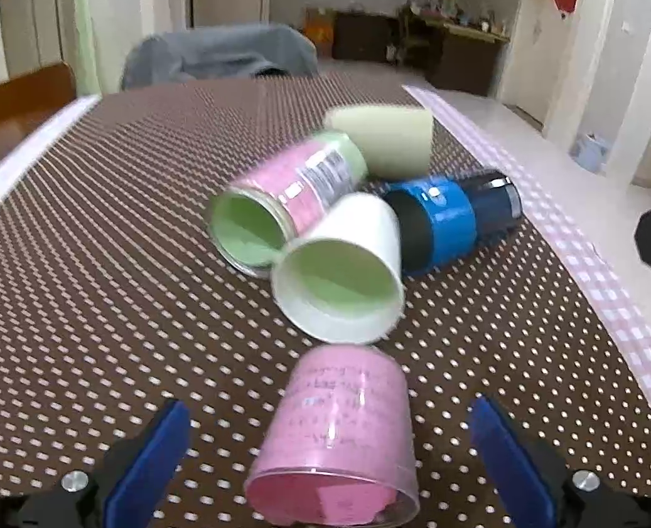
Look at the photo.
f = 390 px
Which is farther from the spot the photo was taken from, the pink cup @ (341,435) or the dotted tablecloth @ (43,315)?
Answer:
dotted tablecloth
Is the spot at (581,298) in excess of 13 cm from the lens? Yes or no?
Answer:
Yes.
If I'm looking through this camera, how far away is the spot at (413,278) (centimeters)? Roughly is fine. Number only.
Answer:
28
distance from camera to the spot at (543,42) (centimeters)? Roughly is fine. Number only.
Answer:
297
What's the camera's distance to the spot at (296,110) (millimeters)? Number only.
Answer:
553
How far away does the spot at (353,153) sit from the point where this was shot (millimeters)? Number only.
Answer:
313
